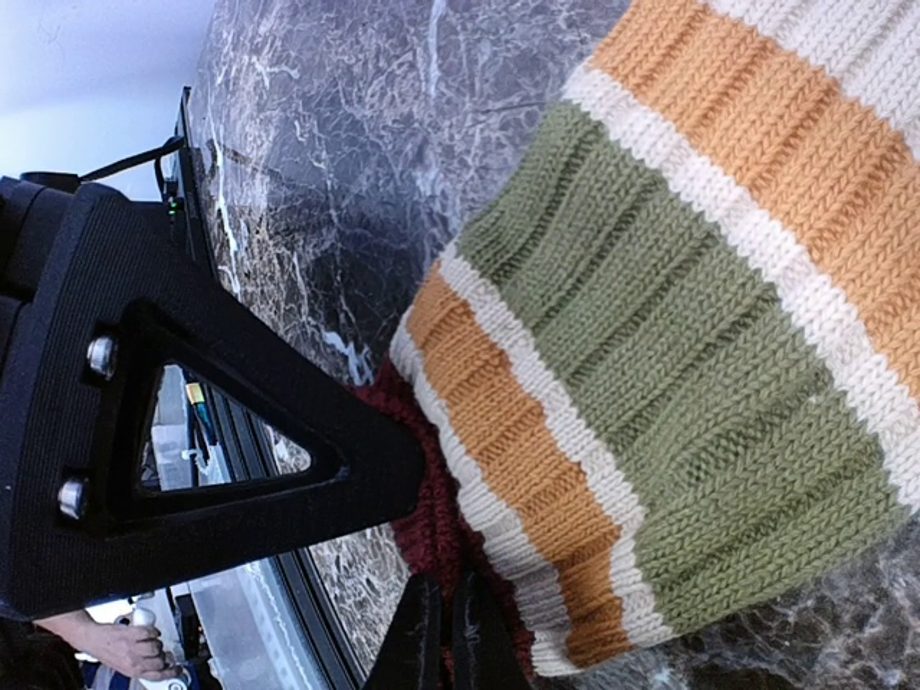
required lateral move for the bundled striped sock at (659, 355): right
